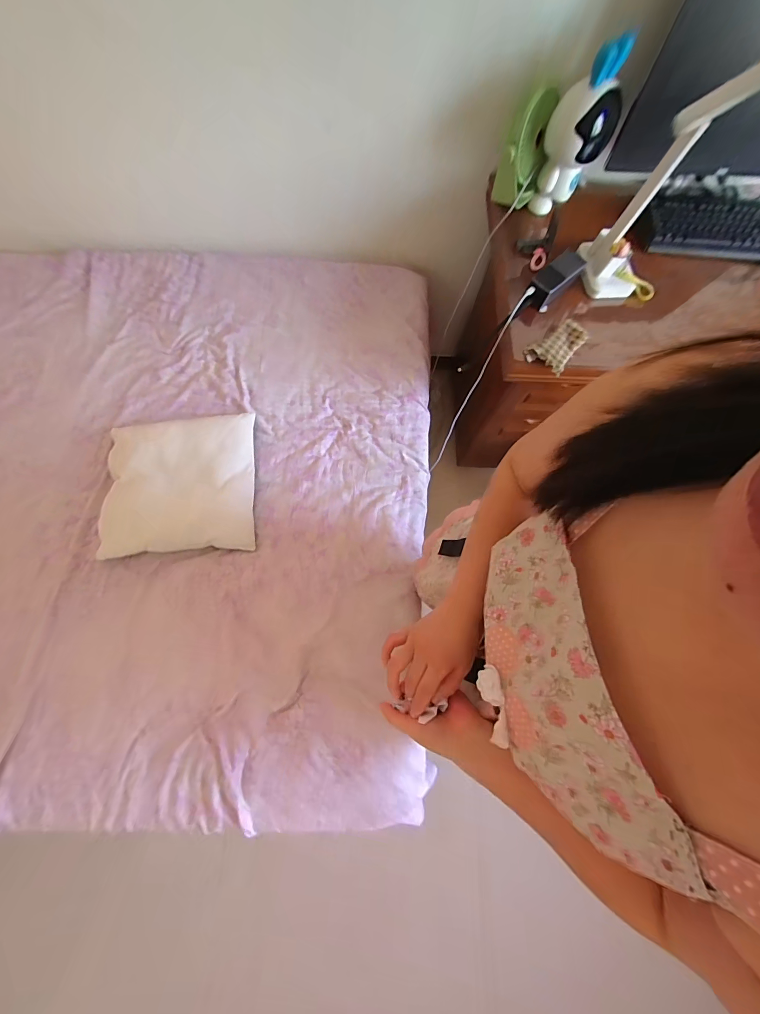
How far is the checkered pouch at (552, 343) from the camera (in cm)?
69.8
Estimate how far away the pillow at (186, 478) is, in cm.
85.4
